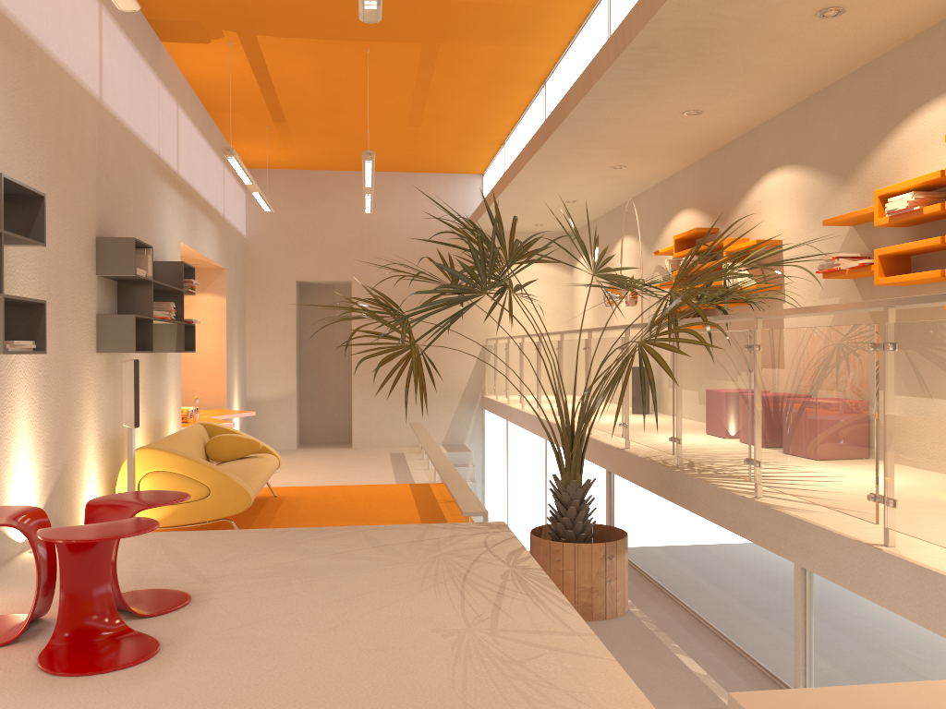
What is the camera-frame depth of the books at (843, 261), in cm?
541.3
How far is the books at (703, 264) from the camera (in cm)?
781.3
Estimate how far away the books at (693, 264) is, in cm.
781.5
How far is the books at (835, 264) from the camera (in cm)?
541.5
